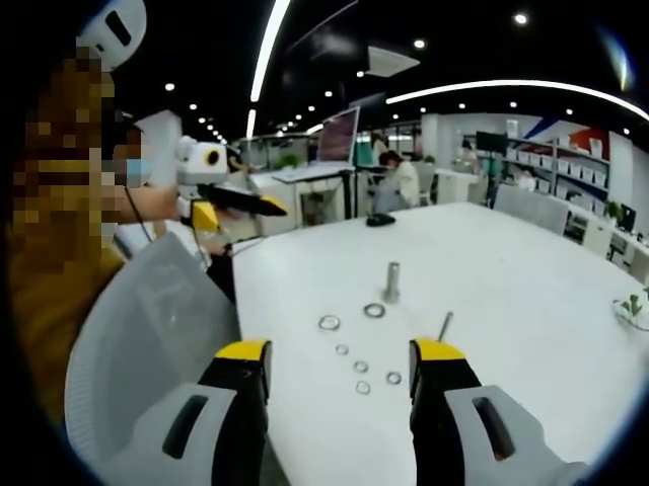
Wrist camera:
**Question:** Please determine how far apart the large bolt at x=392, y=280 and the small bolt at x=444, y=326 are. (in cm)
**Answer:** about 11.8cm

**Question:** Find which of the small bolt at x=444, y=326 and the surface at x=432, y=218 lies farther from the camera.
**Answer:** the surface at x=432, y=218

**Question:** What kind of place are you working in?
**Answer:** An open-plan office

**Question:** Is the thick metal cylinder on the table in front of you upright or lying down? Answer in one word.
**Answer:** Upright

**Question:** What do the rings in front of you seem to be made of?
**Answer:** Shiny metal

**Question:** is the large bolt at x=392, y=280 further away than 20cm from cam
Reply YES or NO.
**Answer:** YES

